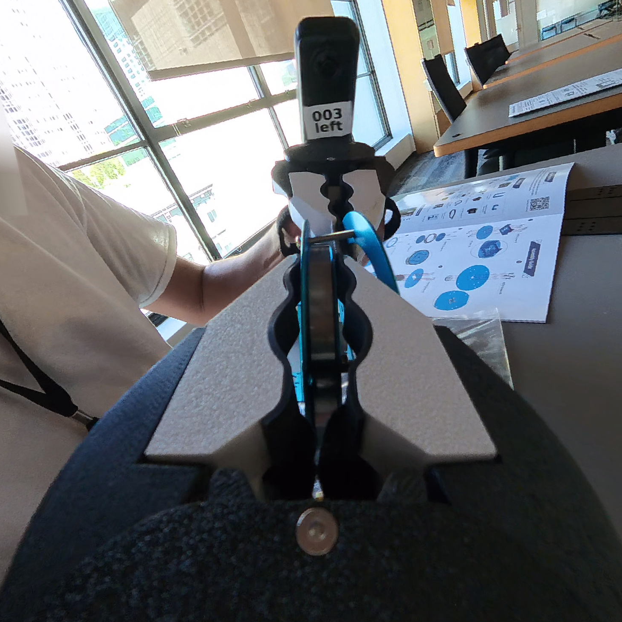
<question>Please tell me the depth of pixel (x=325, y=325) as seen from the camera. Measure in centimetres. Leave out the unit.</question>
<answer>12.1</answer>
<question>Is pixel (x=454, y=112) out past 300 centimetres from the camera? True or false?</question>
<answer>false</answer>
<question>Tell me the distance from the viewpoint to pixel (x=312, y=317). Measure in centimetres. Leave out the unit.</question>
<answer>12.2</answer>
